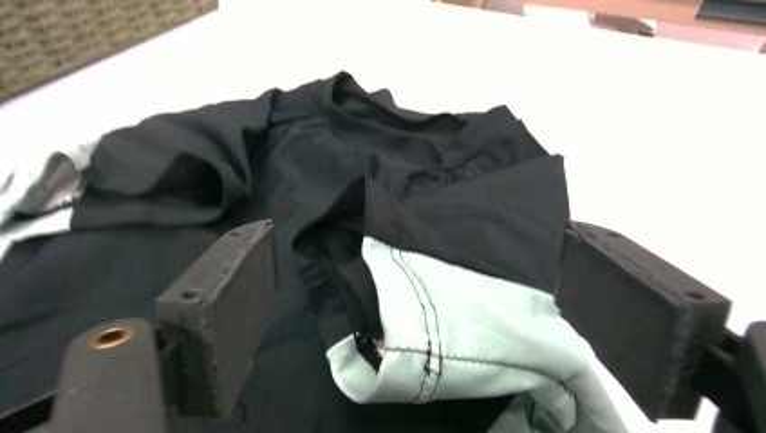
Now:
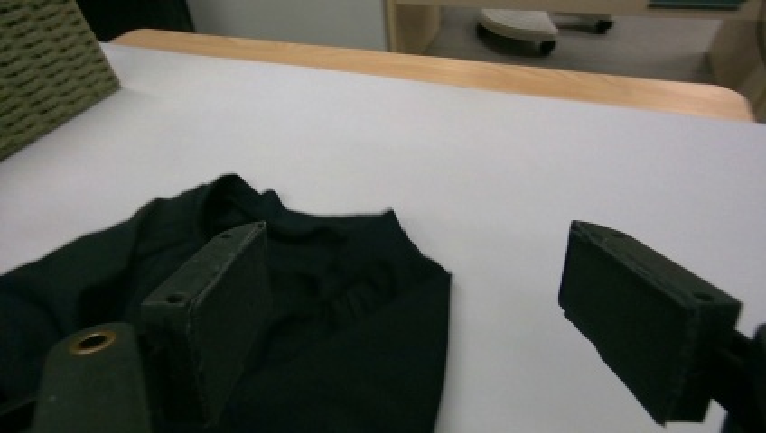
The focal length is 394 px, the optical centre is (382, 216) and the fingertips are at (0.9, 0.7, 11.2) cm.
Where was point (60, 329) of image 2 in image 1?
[230, 153]
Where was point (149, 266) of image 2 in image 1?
[282, 131]
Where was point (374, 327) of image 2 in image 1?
[502, 181]
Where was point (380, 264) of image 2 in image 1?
[499, 141]
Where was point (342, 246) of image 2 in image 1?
[461, 129]
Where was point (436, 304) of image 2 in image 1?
[551, 171]
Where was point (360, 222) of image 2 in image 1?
[475, 114]
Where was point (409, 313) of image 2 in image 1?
[530, 175]
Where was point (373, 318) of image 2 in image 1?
[497, 174]
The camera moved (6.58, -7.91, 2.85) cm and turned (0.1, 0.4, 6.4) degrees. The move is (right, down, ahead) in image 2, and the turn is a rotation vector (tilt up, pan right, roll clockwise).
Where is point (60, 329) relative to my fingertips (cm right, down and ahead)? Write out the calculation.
In image 1: (230, 153)
Lens distortion: small
Corrected for the turn = (230, 153) rotated by (-0.1, -0.4, -6.4) degrees = (221, 171)
Disparity in x = 221 - 60 = 161 px
Pixels from centre = 221 - 382 = -161 px
Depth = (focal length * move right - pixels from centre * move ahead) / disparity = (394 * 6.58 - (-161) * 2.85) / 161 = (2592.52 - (-458.85)) / 161 = 3051.37 / 161 = 19.0 cm
Right of the camera ≈ -15.7 cm
Down from the camera ≈ 5.5 cm
From the fingertips = (right, down, depth) - fingertips = (-15.7, 5.5, 19.0) - (0.9, 0.7, 11.2) = (-16.6, 4.8, 7.8) cm
Would the fingertips close on that exact spot? no
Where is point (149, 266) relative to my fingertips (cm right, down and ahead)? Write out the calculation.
In image 1: (282, 131)
Lens distortion: small
Corrected for the turn = (282, 131) rotated by (-0.1, -0.4, -6.4) degrees = (270, 143)
Disparity in y = 143 - 266 = -123 px
Pixels from centre = 143 - 216 = -73 px
Depth = (focal length * move down - pixels from centre * move ahead) / disparity = (394 * (-7.91) - (-73) * 2.85) / (-123) = (-3116.54 - (-208.05)) / (-123) = -2908.49 / (-123) = 23.6 cm
Right of the camera = (x - centre x) * depth / focal length = (149 - 382) * 23.6 / 394 = -14.0 cm
Down from the camera = (y - centre y) * depth / focal length = (266 - 216) * 23.6 / 394 = 3.0 cm
From the fingertips = (right, down, depth) - fingertips = (-14.0, 3.0, 23.6) - (0.9, 0.7, 11.2) = (-14.9, 2.3, 12.4) cm
Would the fingertips close on that exact spot? no
